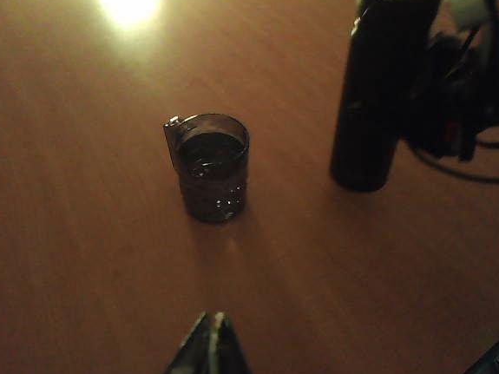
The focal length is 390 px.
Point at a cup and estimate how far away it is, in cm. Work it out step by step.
Position in the image: (206, 143)
Opposite edges: (201, 114), (228, 219)
Span in the image = √((228 − 201)² + (219 − 114)²) = 108 px
Physical span ≈ 12.0 cm
Depth = focal length × physical span / span in the image = 390 × 12.0 / 108 = 43.3 cm
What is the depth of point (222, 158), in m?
0.445
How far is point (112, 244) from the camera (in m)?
0.429
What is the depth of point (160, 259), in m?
0.416
